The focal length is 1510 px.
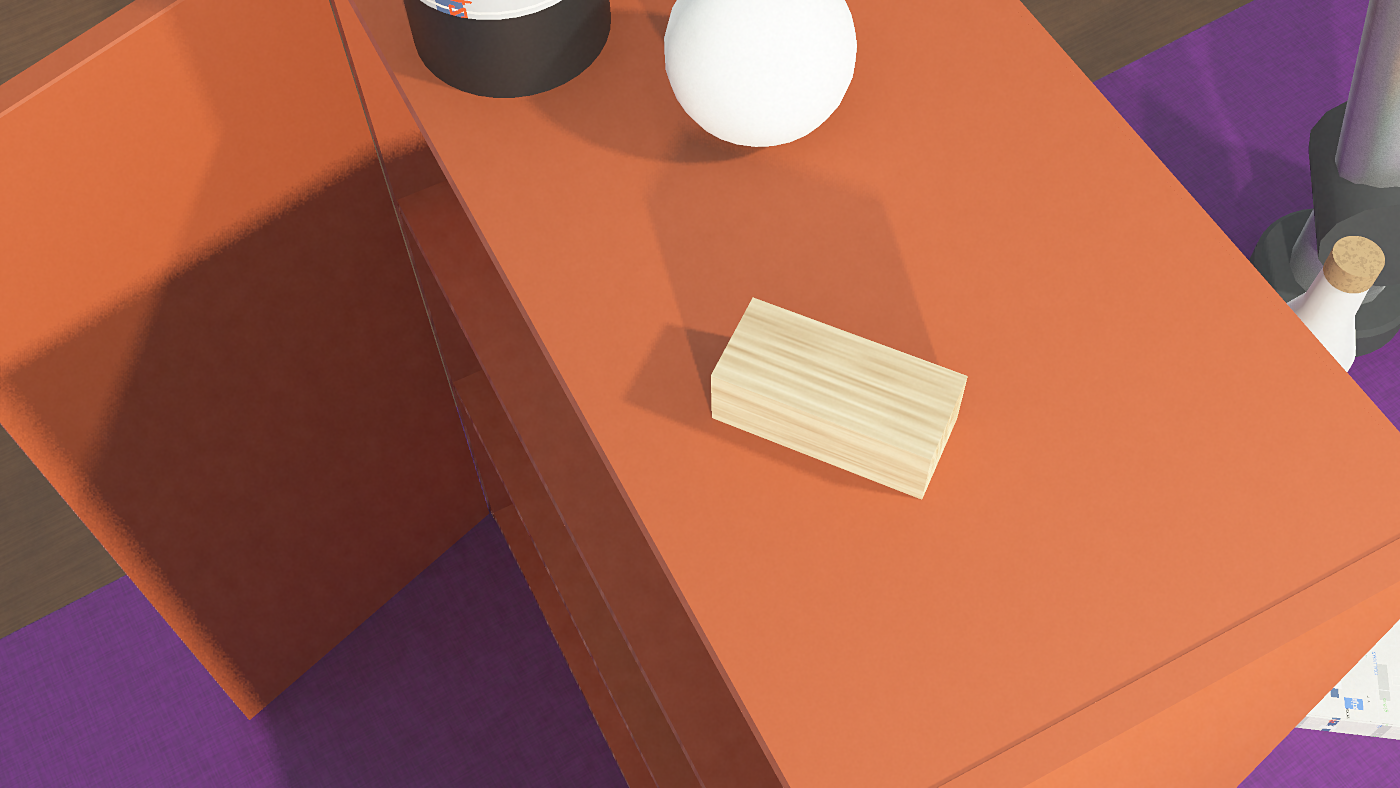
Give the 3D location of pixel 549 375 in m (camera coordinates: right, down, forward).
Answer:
(-0.070, -0.009, 0.703)

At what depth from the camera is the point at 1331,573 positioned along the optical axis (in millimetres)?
454

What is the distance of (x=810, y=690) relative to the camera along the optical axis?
43.9cm

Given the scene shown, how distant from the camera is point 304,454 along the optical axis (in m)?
0.849

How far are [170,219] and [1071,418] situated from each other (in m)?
0.400

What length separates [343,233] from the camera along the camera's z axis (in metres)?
0.753

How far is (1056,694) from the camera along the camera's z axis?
1.432 ft

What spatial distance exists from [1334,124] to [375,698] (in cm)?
76.3

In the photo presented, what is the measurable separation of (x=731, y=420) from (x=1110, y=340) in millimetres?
129

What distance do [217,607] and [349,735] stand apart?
15.7 cm

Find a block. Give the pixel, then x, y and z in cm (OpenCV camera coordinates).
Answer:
(836,397), at (4.2, 0.1, 46.0)

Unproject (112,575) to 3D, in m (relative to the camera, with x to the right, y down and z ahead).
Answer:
(-0.703, 0.217, 1.806)

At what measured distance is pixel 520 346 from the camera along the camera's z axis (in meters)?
0.712

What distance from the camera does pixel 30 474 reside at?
1.879 meters

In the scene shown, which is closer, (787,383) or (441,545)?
(787,383)

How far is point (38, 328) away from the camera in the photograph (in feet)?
2.099

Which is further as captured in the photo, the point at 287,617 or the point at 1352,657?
the point at 287,617

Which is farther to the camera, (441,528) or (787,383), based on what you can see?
(441,528)
